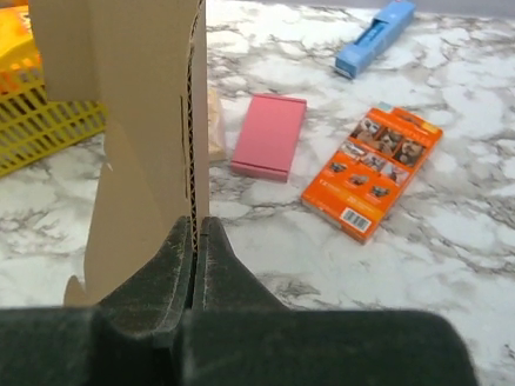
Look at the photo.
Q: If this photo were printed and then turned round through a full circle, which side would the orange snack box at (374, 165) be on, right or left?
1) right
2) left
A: 1
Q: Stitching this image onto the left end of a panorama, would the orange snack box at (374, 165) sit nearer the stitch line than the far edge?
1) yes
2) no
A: 1
